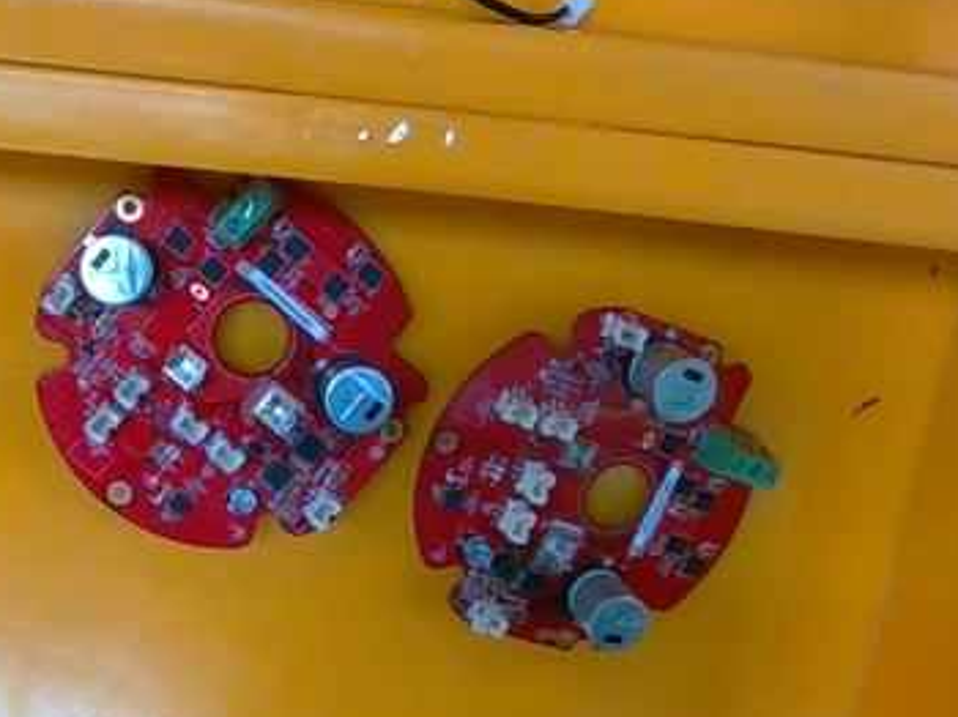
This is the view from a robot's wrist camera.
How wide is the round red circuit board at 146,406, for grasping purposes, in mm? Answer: 91 millimetres
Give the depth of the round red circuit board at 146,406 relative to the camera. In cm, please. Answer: 26.0 centimetres
